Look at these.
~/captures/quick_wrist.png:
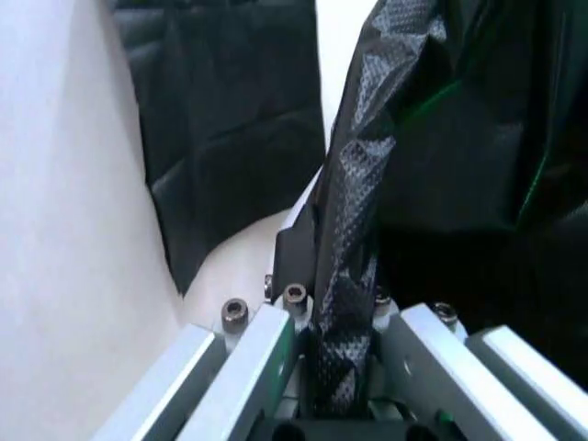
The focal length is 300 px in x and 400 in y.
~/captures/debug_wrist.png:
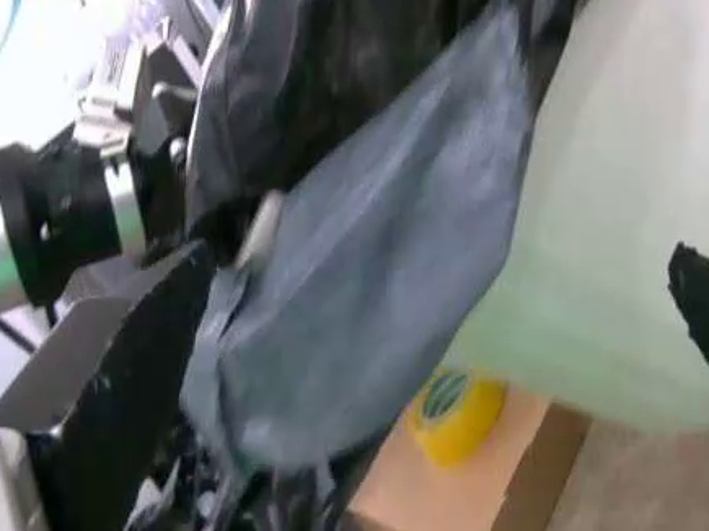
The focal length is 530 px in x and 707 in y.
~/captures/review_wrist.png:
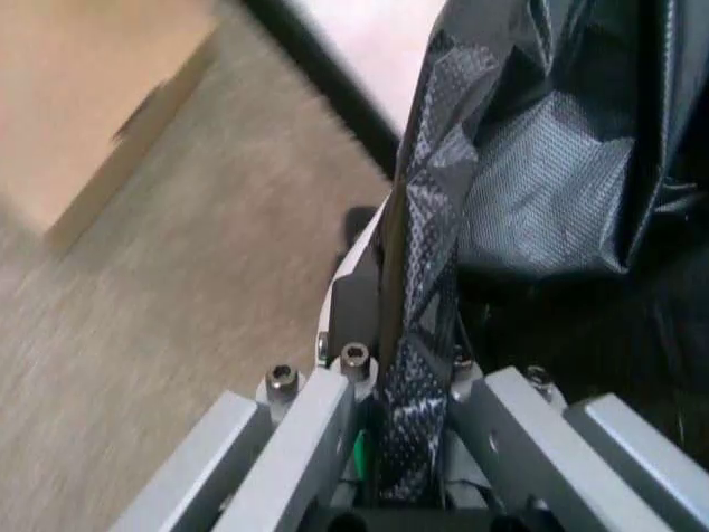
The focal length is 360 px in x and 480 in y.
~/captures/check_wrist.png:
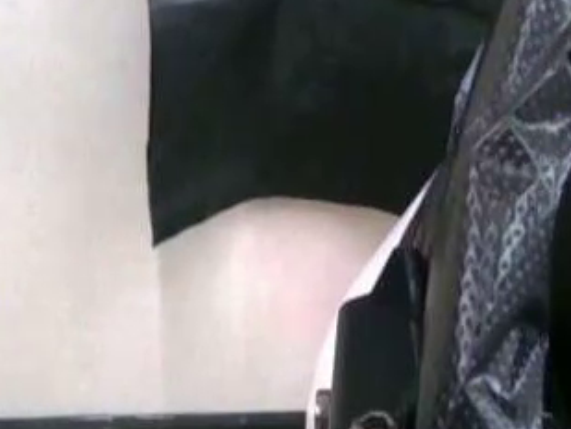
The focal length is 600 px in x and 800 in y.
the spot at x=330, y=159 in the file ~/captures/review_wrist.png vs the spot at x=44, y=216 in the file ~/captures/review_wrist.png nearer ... the spot at x=44, y=216 in the file ~/captures/review_wrist.png
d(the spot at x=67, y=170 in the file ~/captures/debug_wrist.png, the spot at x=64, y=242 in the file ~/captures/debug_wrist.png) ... 0.029 m
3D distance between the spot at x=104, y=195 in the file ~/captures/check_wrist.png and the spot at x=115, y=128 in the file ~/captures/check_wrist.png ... 0.038 m
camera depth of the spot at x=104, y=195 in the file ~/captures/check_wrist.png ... 0.416 m
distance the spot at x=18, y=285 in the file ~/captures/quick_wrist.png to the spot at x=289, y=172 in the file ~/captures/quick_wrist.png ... 0.336 m
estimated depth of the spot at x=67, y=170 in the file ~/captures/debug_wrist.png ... 0.283 m
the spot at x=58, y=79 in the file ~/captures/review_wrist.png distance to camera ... 0.233 m
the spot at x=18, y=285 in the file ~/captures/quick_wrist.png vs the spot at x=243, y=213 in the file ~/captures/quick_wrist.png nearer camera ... the spot at x=18, y=285 in the file ~/captures/quick_wrist.png
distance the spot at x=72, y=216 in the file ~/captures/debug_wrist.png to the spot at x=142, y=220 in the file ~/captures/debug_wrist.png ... 0.034 m
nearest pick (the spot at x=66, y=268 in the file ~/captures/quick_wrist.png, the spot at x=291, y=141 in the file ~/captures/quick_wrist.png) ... the spot at x=66, y=268 in the file ~/captures/quick_wrist.png
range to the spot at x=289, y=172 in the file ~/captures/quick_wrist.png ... 0.466 m
